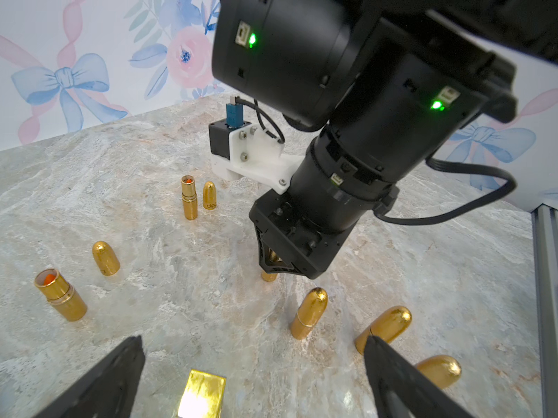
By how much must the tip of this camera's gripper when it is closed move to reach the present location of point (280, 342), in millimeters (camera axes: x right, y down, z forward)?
(10, 74, 141)

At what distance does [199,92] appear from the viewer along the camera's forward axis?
1.977ft

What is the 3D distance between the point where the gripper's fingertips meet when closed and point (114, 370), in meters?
0.049

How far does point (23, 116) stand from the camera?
13.88 inches

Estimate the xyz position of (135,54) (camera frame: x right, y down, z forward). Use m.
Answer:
(-0.290, -0.291, 0.448)

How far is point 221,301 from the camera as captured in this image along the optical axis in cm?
24.9

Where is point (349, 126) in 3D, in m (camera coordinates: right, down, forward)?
(0.036, -0.041, 0.130)

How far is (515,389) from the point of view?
257 millimetres

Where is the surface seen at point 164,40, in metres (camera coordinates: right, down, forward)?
(-0.246, -0.335, 0.479)

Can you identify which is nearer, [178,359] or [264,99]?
[264,99]

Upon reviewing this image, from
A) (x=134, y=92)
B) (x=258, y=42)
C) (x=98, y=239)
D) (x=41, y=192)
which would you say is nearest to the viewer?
(x=258, y=42)

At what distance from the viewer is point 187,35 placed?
0.513 meters

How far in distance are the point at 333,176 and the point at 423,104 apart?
0.053 metres

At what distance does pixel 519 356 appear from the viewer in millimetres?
283

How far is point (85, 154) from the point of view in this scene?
36.5 cm

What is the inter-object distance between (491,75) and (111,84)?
1.844ft

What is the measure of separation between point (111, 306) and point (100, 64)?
1.397ft

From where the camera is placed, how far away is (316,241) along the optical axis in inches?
6.71

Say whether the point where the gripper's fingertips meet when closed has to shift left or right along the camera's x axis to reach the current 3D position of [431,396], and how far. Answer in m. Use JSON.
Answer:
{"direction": "right", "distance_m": 0.051}

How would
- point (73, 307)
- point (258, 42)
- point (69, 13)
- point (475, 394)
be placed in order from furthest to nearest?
point (69, 13) > point (475, 394) > point (73, 307) > point (258, 42)

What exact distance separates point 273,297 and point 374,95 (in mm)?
213

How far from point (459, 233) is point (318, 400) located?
0.345 m

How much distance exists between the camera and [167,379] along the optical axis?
0.628 ft

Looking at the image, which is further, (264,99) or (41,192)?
(41,192)

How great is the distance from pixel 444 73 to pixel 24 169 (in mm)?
500

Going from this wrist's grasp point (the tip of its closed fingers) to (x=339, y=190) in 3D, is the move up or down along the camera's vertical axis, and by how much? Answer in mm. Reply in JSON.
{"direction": "up", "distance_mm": 62}

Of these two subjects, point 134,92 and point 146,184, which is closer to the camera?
point 146,184
